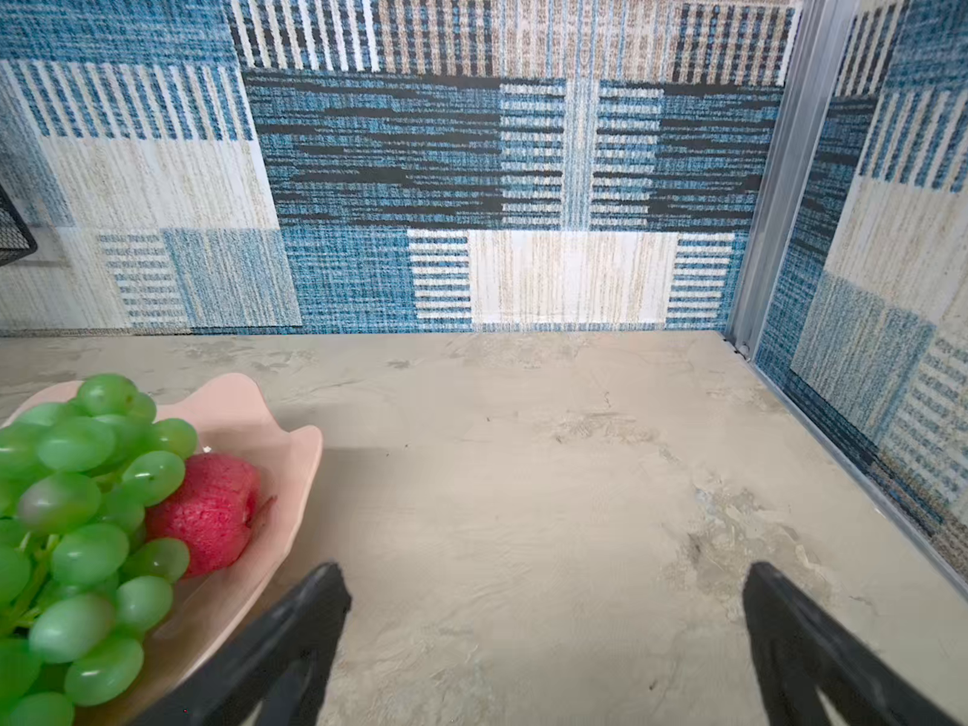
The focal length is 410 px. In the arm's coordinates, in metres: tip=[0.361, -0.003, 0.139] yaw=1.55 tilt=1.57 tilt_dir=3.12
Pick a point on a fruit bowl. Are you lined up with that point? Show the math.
Fruit bowl: pixel (285, 439)
Where the gripper would land if it went straight down: below the image
Error right in the image ≈ -0.160 m
Error up in the image ≈ 0.140 m
Image right, in the arm's axes = (cos(yaw), sin(yaw)) = (cos(1.55), sin(1.55)) = (0.021, 1.000)
Image up, in the arm's axes = (-sin(yaw), cos(yaw)) = (-1.000, 0.021)
Move = error right × image right + error up × image up = -0.160 × (0.021, 1.000) + 0.140 × (-1.000, 0.021) = (-0.143, -0.157) m
New position = tip + move = (0.361, -0.003) + (-0.143, -0.157) = (0.218, -0.160) m
Length of the move = √((-0.143)² + (-0.157)²) = 0.212 m
Lined up (within 0.02 m)? 0.212 ≥ 0.02, so no
